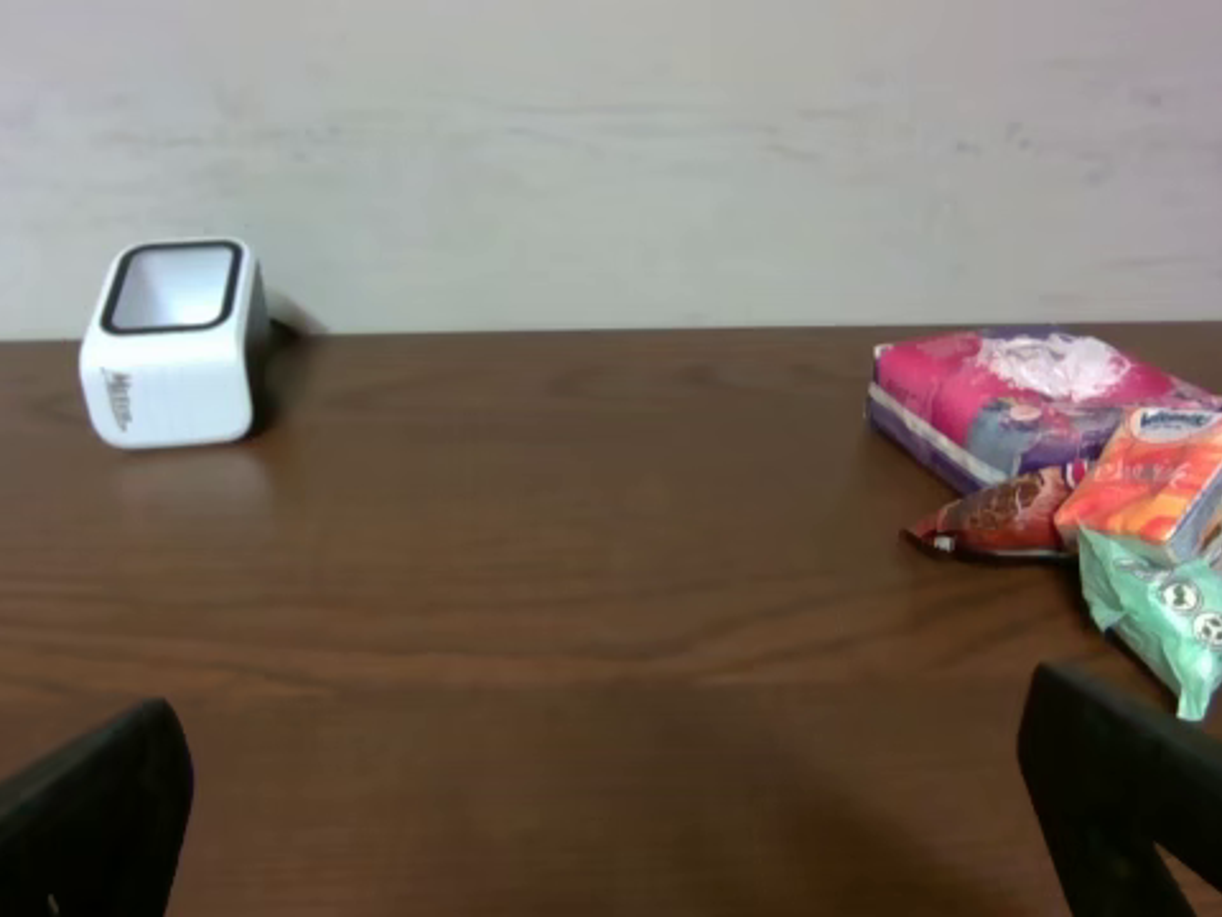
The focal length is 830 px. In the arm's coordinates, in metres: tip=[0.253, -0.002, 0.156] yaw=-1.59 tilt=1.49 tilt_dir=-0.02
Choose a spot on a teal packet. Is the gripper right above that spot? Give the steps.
Teal packet: at (1187, 612)
Going straight down, the gripper lands: below the image
Offset right in the image ≈ 0.226 m
Offset up in the image ≈ 0.175 m
Image right, in the arm's axes = (cos(yaw), sin(yaw)) = (cos(-1.59), sin(-1.59)) = (-0.019, -1.000)
Image up, in the arm's axes = (-sin(yaw), cos(yaw)) = (1.000, -0.019)
Move = offset right × image right + offset up × image up = 0.226 × (-0.019, -1.000) + 0.175 × (1.000, -0.019) = (0.171, -0.229) m
New position = tip + move = (0.253, -0.002) + (0.171, -0.229) = (0.424, -0.231) m
Distance to move = √(0.171² + (-0.229)²) = 0.286 m
Lined up (within 0.02 m)? 0.286 ≥ 0.02, so no
